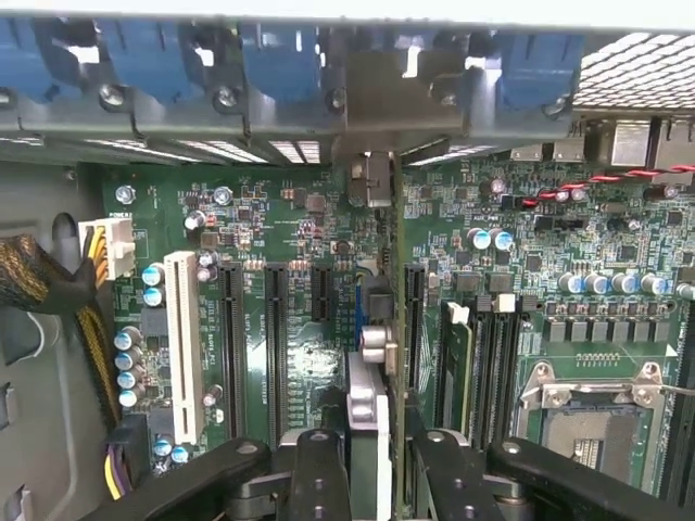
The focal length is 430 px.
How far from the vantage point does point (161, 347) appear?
0.20 m

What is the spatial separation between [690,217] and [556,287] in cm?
7.1

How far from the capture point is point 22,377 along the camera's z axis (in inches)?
5.76

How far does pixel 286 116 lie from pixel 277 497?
0.08 m

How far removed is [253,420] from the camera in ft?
0.67

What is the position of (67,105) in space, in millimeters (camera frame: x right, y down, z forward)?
(-50, -29, 75)

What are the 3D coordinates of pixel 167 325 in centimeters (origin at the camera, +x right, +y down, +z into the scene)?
(-7.9, 2.6, 18.9)

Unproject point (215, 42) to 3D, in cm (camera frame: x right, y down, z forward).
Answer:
(-2.3, -3.8, 7.3)

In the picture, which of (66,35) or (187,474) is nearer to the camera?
(66,35)

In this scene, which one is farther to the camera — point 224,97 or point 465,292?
point 465,292

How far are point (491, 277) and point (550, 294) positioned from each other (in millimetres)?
32

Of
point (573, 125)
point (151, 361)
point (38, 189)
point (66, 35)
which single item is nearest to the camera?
point (66, 35)

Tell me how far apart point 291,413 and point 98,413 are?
0.09 meters

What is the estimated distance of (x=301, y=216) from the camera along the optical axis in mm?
189

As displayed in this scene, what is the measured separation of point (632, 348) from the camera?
8.22 inches

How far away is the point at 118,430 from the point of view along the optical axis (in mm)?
189

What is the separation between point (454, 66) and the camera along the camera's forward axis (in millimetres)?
78

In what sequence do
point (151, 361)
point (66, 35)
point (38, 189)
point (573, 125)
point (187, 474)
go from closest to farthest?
1. point (66, 35)
2. point (187, 474)
3. point (38, 189)
4. point (573, 125)
5. point (151, 361)

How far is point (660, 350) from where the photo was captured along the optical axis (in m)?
0.21

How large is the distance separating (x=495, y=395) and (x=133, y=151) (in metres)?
0.19

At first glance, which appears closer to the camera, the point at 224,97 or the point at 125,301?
the point at 224,97

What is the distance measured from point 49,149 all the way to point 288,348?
0.403ft

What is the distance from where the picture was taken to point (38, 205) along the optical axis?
153 mm
